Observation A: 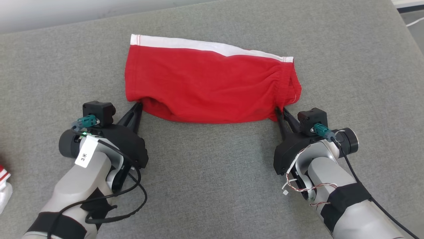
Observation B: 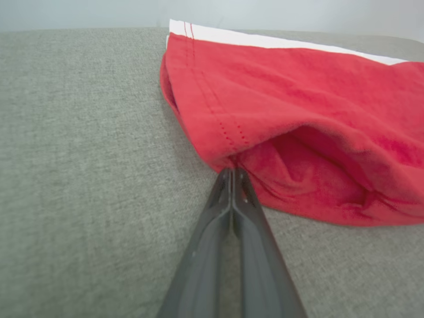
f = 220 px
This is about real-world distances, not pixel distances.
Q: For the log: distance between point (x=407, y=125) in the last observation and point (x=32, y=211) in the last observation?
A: 21.1 centimetres.
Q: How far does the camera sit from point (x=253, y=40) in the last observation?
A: 16.8 centimetres.
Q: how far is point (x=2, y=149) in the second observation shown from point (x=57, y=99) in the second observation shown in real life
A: 3.5 centimetres.
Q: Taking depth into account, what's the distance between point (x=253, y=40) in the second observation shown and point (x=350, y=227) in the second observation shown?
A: 15.0 centimetres.
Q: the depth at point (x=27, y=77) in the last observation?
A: 12.3 centimetres.
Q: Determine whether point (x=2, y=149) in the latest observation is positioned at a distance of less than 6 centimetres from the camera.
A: No.
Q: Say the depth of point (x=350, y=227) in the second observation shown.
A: 9.6 centimetres.
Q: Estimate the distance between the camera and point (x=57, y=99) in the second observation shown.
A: 11.5 centimetres.
